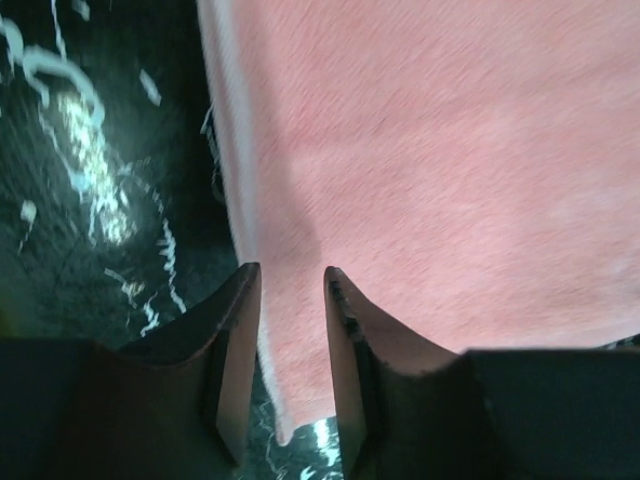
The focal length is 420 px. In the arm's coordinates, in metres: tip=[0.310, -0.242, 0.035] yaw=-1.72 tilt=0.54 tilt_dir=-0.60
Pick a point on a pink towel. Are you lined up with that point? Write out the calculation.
Pink towel: at (429, 122)
Spot straight below the gripper: (283, 260)
Offset right in the image: about 0.054 m
Offset up in the image: about 0.052 m
Image right, in the arm's axes = (cos(yaw), sin(yaw)) = (cos(-1.72), sin(-1.72)) = (-0.149, -0.989)
Image up, in the arm's axes = (-sin(yaw), cos(yaw)) = (0.989, -0.149)
Move = offset right * image right + offset up * image up = 0.054 * (-0.149, -0.989) + 0.052 * (0.989, -0.149) = (0.043, -0.061) m
Goal = tip + move = (0.310, -0.242) + (0.043, -0.061) = (0.353, -0.303) m
Distance to move = sqrt(0.043^2 + (-0.061)^2) = 0.075 m
Lined up (within 0.02 m)? 0.075 >= 0.02, so no
